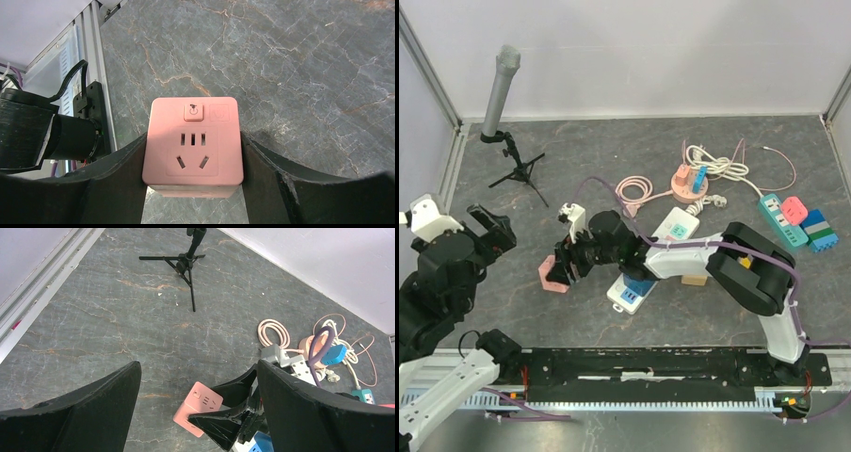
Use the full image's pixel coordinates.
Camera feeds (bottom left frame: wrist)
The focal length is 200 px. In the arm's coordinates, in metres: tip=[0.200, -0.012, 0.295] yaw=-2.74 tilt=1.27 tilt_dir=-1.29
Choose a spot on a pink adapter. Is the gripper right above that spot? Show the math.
Pink adapter: pixel (197, 407)
Where the gripper would land: (144, 398)
Offset right in the picture ≈ 0.075 m
Offset up in the picture ≈ -0.021 m
Picture right, in the arm's axes = (cos(yaw), sin(yaw)) = (cos(-2.74), sin(-2.74)) = (-0.920, -0.391)
Picture up, in the arm's axes = (-sin(yaw), cos(yaw)) = (0.391, -0.920)
Move = offset right × picture right + offset up × picture up = 0.075 × (-0.920, -0.391) + (-0.021) × (0.391, -0.920) = (-0.077, -0.010) m
Target = tip + move = (0.200, -0.012) + (-0.077, -0.010) = (0.123, -0.022) m
Length of the move = √((-0.077)² + (-0.010)²) = 0.078 m
Lined up (within 0.02 m)? 0.078 ≥ 0.02, so no
